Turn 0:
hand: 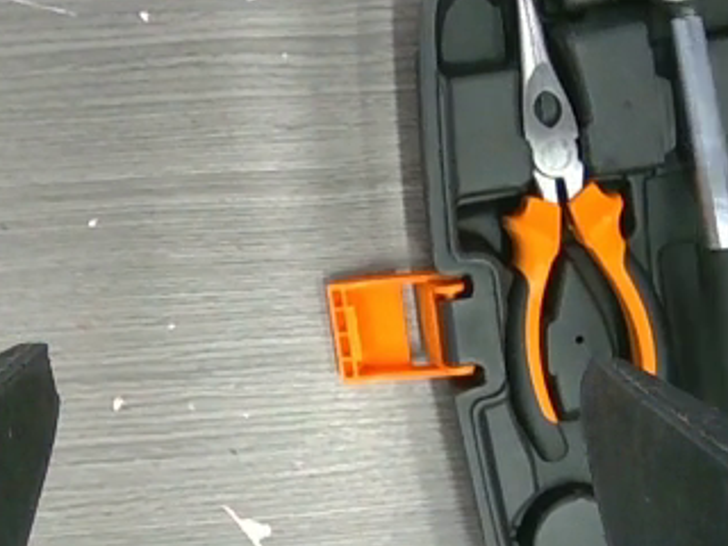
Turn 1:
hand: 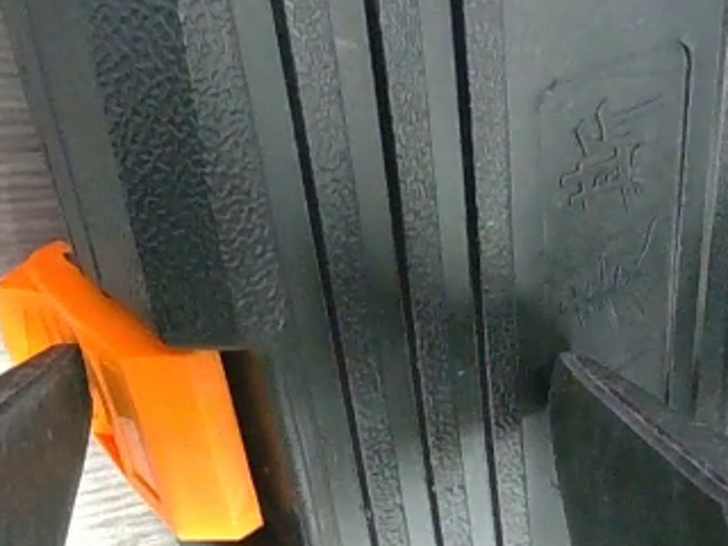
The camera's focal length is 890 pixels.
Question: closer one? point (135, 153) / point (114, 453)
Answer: point (135, 153)

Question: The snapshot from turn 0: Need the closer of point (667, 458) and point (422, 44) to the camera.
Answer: point (667, 458)

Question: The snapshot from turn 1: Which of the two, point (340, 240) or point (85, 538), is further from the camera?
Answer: point (85, 538)

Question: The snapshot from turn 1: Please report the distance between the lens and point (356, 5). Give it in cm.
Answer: 10.2 cm

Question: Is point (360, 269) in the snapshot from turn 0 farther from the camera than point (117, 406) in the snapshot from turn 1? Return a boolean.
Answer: true

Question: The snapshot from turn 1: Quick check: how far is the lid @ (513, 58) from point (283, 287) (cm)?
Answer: 4.2 cm

